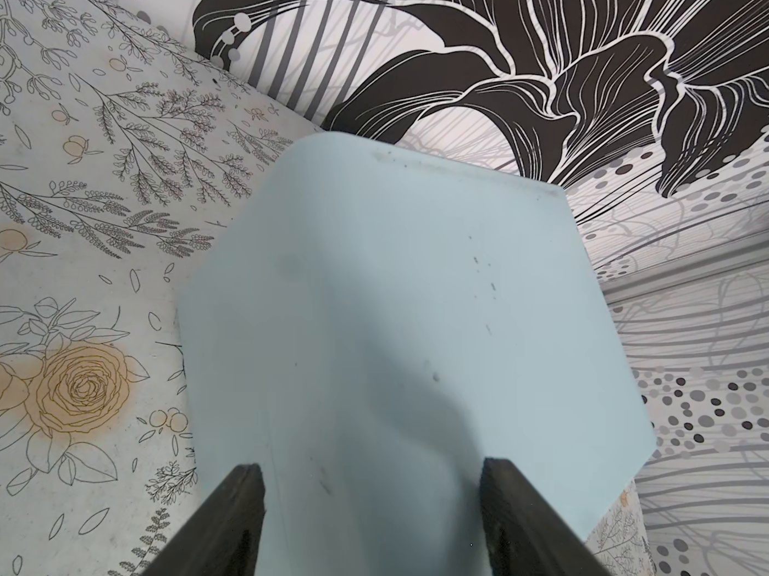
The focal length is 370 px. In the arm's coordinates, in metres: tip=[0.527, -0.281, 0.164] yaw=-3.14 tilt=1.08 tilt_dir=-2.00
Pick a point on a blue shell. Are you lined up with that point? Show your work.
Blue shell: at (402, 306)
Where the gripper would land if lowered straight down: (366, 476)
Gap right in the picture ~ -0.001 m
Gap up in the picture ~ 0.037 m
Picture right, in the arm's axes = (cos(yaw), sin(yaw)) = (cos(-3.14), sin(-3.14)) = (-1.000, -0.002)
Picture up, in the arm's axes = (-sin(yaw), cos(yaw)) = (0.002, -1.000)
Move = gap right * picture right + gap up * picture up = -0.001 * (-1.000, -0.002) + 0.037 * (0.002, -1.000) = (0.001, -0.037) m
Goal = tip + move = (0.527, -0.281) + (0.001, -0.037) = (0.528, -0.318) m
Length of the move = sqrt(0.001**2 + (-0.037)**2) = 0.037 m
Lined up (within 0.02 m)? 0.037 >= 0.02, so no
